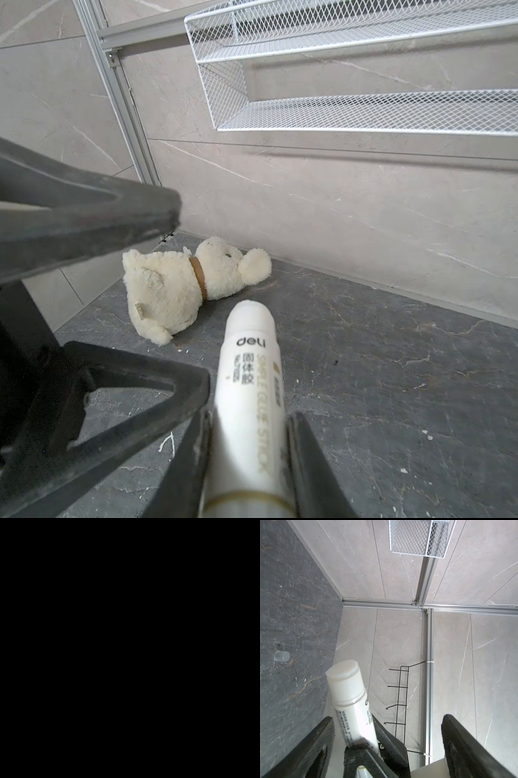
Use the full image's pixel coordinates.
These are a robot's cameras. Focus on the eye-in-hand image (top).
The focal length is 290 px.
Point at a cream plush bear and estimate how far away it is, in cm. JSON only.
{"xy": [183, 287], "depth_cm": 49.3}
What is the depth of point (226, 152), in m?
0.60
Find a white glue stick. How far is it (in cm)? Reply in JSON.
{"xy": [248, 380], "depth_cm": 9.6}
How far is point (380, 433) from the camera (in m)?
0.36
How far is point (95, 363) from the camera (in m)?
0.13
